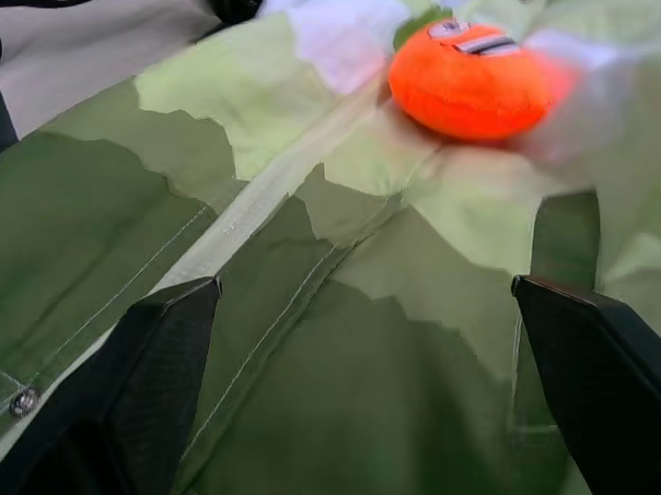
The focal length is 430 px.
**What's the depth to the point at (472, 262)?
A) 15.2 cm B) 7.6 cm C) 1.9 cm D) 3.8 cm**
A

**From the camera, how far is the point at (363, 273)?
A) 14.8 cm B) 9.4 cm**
A

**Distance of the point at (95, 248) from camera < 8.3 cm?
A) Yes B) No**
B

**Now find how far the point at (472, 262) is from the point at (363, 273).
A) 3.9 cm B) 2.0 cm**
A

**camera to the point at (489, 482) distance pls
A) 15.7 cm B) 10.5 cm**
B

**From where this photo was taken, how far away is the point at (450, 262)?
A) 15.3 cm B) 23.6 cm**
A

